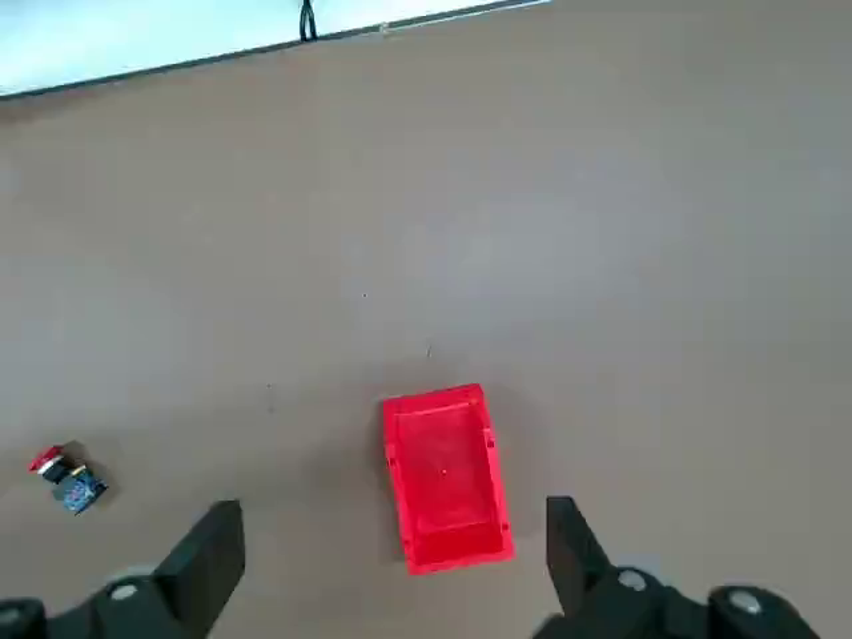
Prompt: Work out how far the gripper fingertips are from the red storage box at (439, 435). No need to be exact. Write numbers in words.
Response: Forty-four centimetres.

